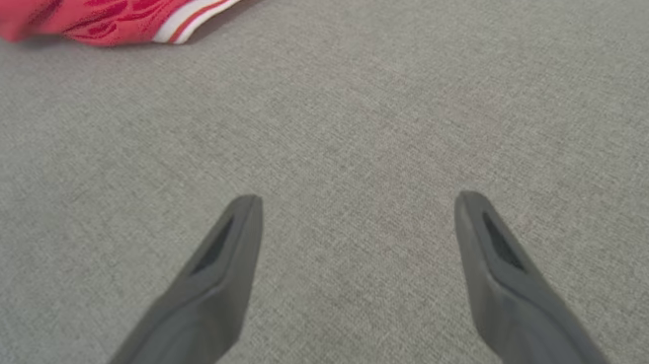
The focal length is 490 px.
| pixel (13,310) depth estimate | 21.1 centimeters |
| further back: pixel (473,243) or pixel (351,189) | pixel (351,189) |
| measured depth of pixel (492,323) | 8.3 centimeters |
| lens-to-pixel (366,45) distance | 26.6 centimeters |
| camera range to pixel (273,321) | 17.2 centimeters |
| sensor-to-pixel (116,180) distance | 24.0 centimeters |
